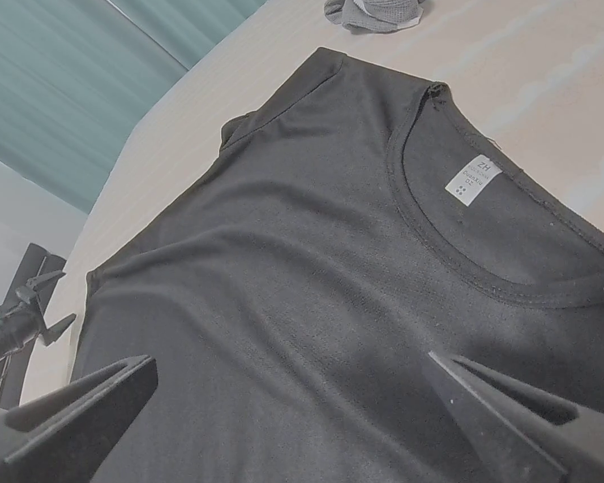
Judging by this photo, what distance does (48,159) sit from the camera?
1693mm

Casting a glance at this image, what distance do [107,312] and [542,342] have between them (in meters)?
0.487

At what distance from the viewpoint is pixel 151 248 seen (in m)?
0.379

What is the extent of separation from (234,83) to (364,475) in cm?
62.5

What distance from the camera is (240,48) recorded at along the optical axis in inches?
27.36

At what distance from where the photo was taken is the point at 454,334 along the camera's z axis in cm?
13.3

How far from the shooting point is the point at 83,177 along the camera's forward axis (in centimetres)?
189.1

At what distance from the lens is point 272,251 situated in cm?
23.3

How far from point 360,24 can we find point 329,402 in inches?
15.20

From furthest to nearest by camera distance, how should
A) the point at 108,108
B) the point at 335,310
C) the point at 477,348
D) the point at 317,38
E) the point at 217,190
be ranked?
1. the point at 108,108
2. the point at 317,38
3. the point at 217,190
4. the point at 335,310
5. the point at 477,348

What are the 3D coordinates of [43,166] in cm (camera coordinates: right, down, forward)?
(-200.2, -54.3, 172.4)

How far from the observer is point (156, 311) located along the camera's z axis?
0.971 ft

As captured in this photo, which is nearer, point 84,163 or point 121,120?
point 121,120

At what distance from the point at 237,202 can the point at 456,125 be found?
0.214m

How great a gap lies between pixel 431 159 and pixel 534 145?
67 millimetres

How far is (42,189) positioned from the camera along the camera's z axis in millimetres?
1853

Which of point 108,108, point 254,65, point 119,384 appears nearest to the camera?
point 119,384

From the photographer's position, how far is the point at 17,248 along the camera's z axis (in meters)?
1.626

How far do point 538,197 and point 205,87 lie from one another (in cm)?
78.1

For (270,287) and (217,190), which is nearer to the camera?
(270,287)

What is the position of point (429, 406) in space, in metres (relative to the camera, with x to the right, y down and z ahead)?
(0.060, 0.078, 0.124)

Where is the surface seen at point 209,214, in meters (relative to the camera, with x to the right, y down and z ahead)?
(-0.104, -0.030, 0.321)
